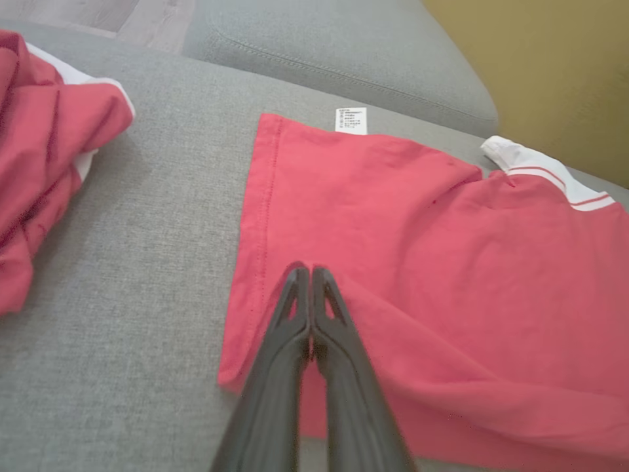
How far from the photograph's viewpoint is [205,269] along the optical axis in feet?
0.543

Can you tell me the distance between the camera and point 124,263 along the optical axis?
0.154 m

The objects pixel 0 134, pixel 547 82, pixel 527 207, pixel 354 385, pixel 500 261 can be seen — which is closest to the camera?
pixel 354 385

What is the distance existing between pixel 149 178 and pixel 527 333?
254 millimetres

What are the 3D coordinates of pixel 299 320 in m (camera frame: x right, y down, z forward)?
(-0.004, 0.022, 0.080)

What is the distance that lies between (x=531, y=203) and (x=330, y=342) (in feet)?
0.937

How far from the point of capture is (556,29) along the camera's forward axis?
57.2 cm

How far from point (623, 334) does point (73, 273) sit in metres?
0.355

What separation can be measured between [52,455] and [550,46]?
821mm

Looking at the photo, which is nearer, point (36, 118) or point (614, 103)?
point (36, 118)

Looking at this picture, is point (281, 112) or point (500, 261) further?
point (281, 112)

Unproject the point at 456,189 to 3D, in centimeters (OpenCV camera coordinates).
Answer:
(11.1, -3.6, 25.4)

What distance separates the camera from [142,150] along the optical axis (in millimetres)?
202

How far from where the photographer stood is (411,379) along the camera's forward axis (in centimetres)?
13.7

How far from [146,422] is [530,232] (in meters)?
0.287

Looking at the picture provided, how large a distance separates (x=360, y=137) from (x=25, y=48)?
0.207 m

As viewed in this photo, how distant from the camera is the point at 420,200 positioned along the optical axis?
22.3 cm

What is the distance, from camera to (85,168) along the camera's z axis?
0.163 meters

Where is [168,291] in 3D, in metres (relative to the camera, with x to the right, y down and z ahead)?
(-0.071, 0.027, 0.153)

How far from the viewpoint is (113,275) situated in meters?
0.149

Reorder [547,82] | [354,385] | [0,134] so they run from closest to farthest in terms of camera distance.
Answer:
1. [354,385]
2. [0,134]
3. [547,82]

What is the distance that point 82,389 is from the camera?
12.0 centimetres
